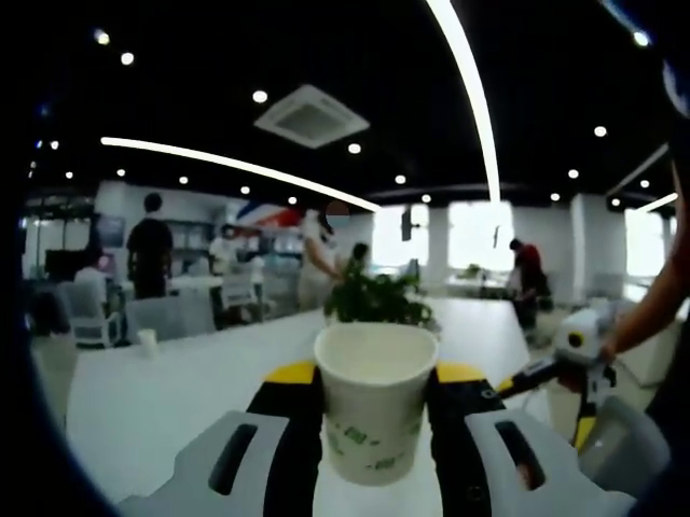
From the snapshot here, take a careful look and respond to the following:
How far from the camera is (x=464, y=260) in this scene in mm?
5548

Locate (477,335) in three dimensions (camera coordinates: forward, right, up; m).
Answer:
(0.952, 0.509, -0.328)

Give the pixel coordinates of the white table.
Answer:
[161,393]

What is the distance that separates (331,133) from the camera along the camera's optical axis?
2395mm

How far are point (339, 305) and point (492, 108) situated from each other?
3.01 meters

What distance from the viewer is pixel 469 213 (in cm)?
548.8

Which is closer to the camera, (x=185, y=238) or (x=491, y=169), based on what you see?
(x=491, y=169)

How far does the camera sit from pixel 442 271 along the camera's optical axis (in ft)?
19.10

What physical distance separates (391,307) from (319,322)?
562 millimetres

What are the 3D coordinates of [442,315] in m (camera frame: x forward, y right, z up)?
(1.386, 0.475, -0.318)

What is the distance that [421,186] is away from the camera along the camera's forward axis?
5.43 metres

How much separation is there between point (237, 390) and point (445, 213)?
6108 millimetres

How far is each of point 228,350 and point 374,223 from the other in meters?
6.47

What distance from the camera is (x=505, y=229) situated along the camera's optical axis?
5012mm

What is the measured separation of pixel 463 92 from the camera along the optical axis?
1950 millimetres

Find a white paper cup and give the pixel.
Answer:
[374,409]

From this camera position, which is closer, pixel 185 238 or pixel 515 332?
pixel 515 332

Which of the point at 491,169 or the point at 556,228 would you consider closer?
the point at 491,169

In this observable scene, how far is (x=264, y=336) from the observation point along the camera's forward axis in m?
0.91
